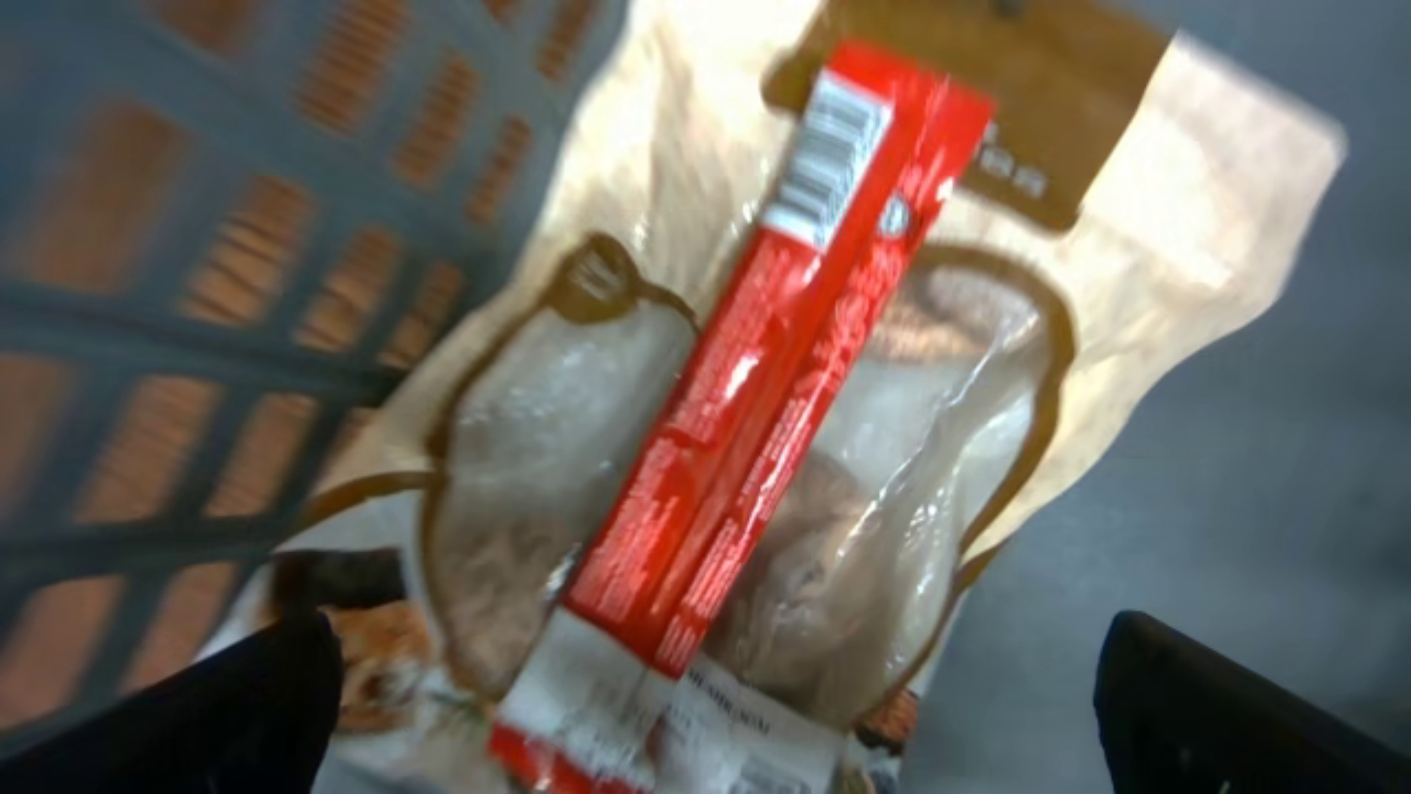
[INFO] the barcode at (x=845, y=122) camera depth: 14 cm
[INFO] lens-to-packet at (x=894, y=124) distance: 14 cm
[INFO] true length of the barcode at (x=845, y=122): 3 cm
